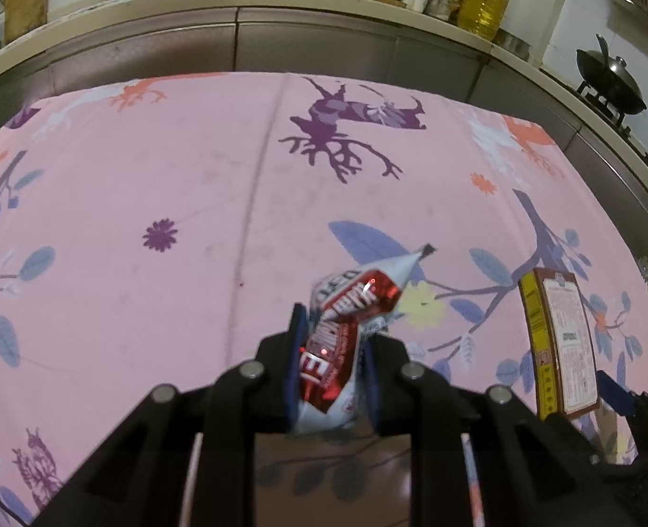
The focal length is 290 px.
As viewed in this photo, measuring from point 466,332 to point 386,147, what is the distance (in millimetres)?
188

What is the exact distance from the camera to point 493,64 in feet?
2.083

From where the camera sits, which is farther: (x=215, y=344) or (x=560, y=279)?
(x=560, y=279)

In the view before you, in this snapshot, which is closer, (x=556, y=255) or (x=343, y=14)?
(x=556, y=255)

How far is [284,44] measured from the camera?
0.454 metres

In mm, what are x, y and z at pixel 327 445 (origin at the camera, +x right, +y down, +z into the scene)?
(1, 91, 125)

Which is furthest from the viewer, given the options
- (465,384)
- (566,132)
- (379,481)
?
(566,132)

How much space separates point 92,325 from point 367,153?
0.842ft

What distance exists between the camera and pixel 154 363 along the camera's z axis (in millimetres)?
128

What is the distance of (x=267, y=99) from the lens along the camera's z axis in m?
0.286

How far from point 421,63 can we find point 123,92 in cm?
70.2

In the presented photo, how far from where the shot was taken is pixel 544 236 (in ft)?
0.785

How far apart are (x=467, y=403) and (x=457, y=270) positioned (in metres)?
0.144

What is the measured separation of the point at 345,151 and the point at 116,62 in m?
0.477

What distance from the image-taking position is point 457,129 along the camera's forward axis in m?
0.331

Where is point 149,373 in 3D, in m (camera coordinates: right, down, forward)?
(-0.091, 0.059, 0.125)

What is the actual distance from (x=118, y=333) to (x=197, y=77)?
35.1cm

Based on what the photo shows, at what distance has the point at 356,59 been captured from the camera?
0.544 metres

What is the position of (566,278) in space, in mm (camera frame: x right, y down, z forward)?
(212, 16, 189)

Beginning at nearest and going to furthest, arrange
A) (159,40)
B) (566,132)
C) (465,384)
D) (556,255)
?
1. (465,384)
2. (556,255)
3. (159,40)
4. (566,132)

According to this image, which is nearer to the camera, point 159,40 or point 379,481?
point 379,481

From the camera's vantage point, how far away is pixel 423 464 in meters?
0.046

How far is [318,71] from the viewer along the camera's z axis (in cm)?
53.8
